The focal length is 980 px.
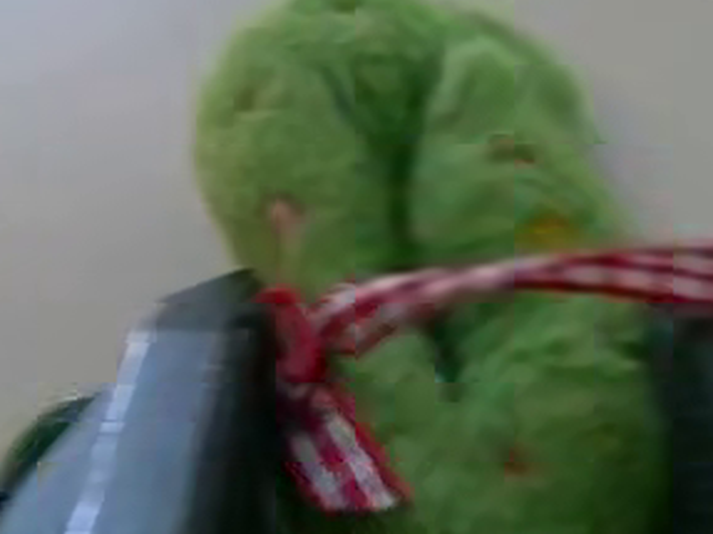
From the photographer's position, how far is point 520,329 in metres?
0.09

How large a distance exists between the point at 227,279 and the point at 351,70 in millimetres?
29

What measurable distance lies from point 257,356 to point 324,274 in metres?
0.02

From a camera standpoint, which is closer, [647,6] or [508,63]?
[508,63]

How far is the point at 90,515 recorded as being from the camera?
0.06m

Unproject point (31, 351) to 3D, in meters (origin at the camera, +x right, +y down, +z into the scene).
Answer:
(-0.038, 0.010, 0.115)

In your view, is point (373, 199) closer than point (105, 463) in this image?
No

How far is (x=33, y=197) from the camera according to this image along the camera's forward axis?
0.432 ft

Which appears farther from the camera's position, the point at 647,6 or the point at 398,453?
the point at 647,6

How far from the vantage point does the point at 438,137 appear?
104 mm

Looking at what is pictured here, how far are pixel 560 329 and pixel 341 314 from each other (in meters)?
0.02

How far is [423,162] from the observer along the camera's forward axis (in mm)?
102

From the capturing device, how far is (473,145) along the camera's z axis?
0.336 ft

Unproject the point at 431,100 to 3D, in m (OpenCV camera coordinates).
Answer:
(0.008, -0.018, 0.108)

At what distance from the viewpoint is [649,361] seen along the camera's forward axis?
0.08m

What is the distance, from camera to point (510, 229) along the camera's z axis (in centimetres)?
9.6

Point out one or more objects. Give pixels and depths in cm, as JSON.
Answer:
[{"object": "fuzzy green ornament", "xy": [431, 239], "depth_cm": 9.7}]
